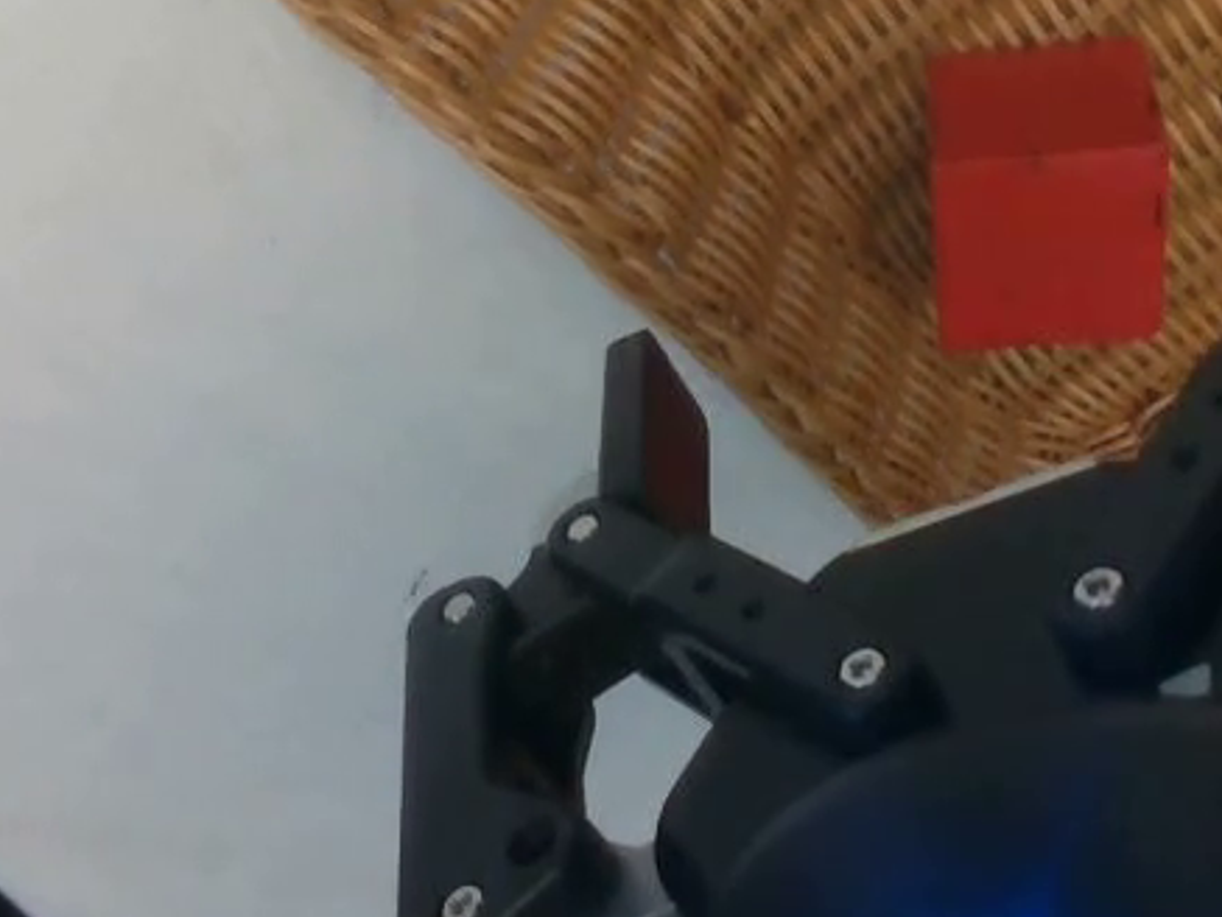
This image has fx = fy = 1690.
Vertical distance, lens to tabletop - 38.4 cm.
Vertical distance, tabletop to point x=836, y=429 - 5.3 cm.
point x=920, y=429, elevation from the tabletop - 3.5 cm.
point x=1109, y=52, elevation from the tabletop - 2.0 cm.
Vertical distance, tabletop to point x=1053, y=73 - 2.6 cm.
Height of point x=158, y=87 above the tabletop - 0.0 cm.
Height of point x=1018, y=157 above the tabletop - 6.1 cm.
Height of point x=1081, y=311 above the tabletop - 6.1 cm.
